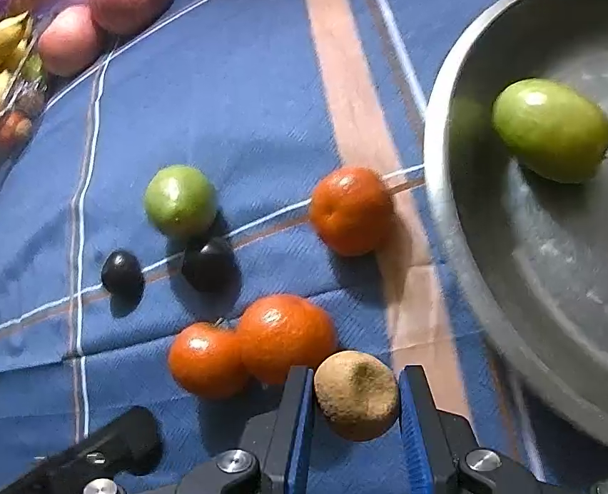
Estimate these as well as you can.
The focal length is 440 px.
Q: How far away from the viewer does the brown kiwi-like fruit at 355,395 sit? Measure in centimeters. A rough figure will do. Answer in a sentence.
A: Seen from the camera, the brown kiwi-like fruit at 355,395 lies at a depth of 11 centimetres.
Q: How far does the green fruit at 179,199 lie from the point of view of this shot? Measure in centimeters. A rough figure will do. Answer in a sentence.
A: The z-distance from the camera to the green fruit at 179,199 is 20 centimetres.
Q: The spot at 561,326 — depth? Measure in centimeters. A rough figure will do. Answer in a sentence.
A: Seen from the camera, the spot at 561,326 lies at a depth of 14 centimetres.
